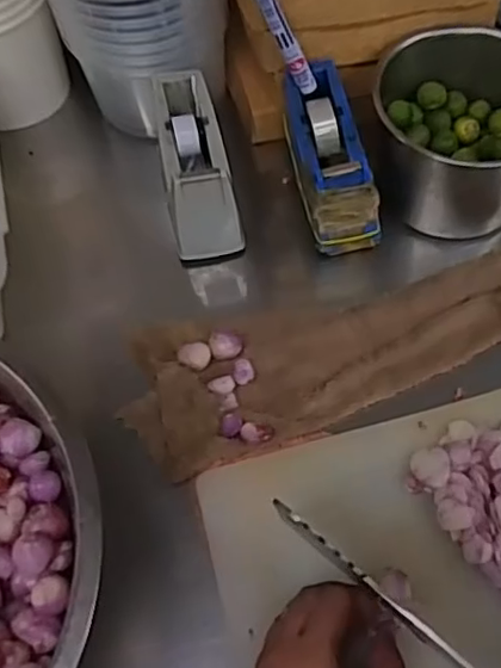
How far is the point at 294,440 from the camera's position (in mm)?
509

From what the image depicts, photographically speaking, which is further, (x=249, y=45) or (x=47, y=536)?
(x=249, y=45)

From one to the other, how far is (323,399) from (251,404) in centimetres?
5.6

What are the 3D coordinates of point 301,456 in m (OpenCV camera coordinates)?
(0.037, 0.088, 0.484)

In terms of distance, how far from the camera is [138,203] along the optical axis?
0.801 metres

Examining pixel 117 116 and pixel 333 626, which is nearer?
pixel 333 626

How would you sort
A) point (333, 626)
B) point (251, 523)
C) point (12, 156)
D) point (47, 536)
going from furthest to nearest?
point (12, 156) → point (251, 523) → point (47, 536) → point (333, 626)

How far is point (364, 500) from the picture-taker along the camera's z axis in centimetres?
46.5

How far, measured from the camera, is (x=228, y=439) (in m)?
0.509

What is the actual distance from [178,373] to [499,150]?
1.105 feet

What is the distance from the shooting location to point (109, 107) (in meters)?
0.673

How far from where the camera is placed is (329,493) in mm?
470

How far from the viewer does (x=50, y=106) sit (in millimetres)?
670

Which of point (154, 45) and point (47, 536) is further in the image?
point (154, 45)

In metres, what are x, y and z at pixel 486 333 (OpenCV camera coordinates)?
(0.192, 0.000, 0.539)

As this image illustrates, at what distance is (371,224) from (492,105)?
0.170m

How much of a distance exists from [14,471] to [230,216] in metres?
0.261

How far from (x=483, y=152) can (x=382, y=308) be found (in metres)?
0.173

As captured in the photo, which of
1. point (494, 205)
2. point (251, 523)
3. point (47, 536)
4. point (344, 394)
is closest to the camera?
point (47, 536)

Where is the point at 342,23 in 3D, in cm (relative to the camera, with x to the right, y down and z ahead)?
(7.7, -25.1, 56.6)

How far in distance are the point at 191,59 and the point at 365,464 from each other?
0.380 meters

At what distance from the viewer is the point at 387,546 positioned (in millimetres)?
447

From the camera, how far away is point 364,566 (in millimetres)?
442
